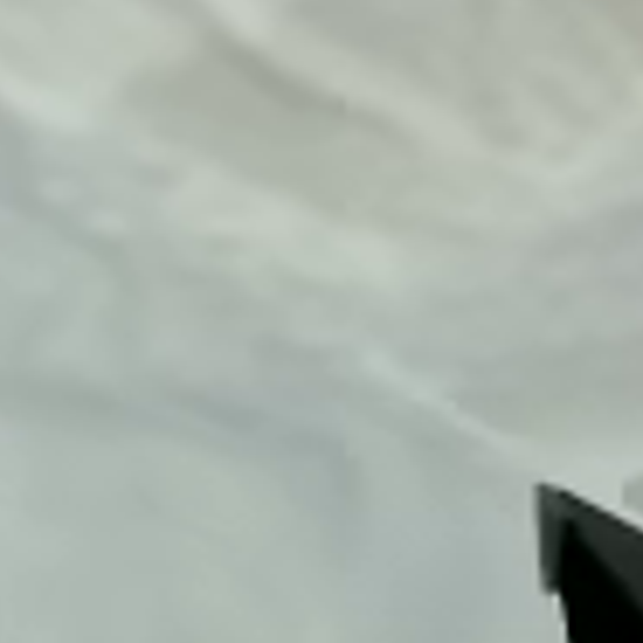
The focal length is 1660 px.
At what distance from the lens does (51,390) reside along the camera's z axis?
0.344 meters

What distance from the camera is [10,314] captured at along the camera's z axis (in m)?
0.338

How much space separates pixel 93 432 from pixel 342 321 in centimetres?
6.0

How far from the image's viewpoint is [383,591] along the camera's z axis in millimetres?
382

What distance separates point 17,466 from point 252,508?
0.054 meters

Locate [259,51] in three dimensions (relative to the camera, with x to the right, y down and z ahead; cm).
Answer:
(-1.3, -5.6, 34.8)

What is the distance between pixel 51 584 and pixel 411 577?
85 mm

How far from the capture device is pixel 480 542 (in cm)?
38.9

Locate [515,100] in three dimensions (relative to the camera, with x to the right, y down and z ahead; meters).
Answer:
(0.043, -0.049, 0.372)

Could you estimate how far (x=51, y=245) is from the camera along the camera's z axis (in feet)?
1.112

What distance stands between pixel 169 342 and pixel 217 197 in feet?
0.107

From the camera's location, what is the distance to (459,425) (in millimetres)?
381

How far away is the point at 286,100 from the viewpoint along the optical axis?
1.154ft

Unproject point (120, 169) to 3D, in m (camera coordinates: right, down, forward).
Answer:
(-0.041, -0.032, 0.342)

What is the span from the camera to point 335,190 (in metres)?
0.360

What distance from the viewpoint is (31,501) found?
0.347 m

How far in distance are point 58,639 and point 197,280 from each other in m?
0.083

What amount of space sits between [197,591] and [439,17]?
0.136 meters
